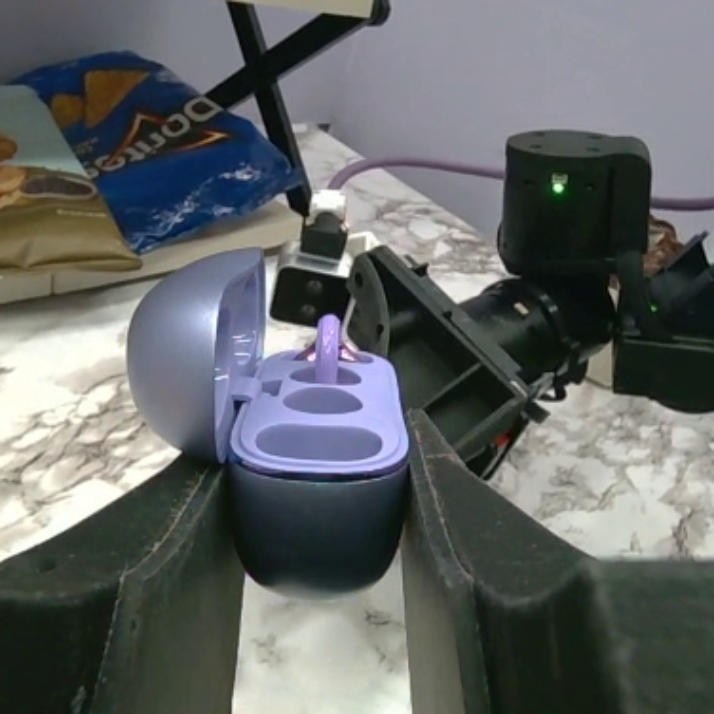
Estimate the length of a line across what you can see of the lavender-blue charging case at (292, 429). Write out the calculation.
Real size: about 5.5 cm
Edges: (184, 268), (386, 569)
Size in the image = sqrt((386 - 184)^2 + (569 - 268)^2) = 362 px
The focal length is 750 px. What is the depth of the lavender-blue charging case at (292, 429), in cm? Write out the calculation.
Depth = focal length * real size / size in the image = 750 * 5.5 / 362 = 11.4 cm
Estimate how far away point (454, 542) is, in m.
0.084
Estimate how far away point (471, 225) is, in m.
0.910
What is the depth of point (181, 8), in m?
0.758
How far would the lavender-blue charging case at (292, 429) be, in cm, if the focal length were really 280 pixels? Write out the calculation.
Depth = focal length * real size / size in the image = 280 * 5.5 / 362 = 4.3 cm
